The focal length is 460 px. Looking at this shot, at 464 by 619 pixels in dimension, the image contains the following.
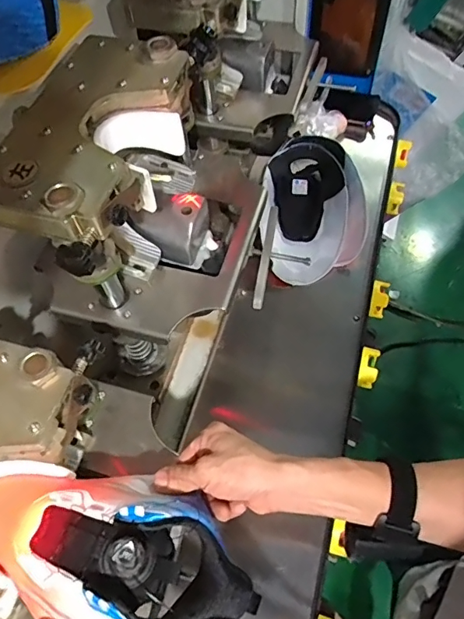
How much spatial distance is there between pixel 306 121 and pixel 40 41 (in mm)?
641

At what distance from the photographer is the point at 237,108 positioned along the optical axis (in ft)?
2.578

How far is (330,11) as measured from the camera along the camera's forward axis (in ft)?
3.844

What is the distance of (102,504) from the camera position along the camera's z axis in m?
0.412

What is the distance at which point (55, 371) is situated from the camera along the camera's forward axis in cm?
45.1

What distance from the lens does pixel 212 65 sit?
68.4 cm

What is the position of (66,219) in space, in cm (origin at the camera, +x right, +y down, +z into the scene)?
(-15.3, -8.4, 43.0)

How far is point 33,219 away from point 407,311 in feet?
5.124

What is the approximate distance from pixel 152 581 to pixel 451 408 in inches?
56.52

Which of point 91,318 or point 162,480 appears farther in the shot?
point 91,318

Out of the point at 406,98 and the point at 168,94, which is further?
the point at 406,98

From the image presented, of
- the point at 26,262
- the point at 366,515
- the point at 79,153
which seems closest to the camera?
the point at 366,515

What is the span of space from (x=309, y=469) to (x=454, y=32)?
1341 millimetres

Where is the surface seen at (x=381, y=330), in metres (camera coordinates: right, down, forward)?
(0.546, 0.076, 1.700)

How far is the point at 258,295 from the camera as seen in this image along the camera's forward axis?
582mm

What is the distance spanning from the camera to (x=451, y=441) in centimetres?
153.1

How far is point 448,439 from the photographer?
60.44 inches

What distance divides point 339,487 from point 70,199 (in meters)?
0.355

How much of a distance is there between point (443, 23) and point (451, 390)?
1113 millimetres

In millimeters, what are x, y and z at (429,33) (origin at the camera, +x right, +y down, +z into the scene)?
(510, -712, 1179)

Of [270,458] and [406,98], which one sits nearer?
[270,458]

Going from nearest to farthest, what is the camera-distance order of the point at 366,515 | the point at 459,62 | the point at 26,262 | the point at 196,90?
1. the point at 366,515
2. the point at 26,262
3. the point at 196,90
4. the point at 459,62

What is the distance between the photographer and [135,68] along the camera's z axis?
1.765 ft
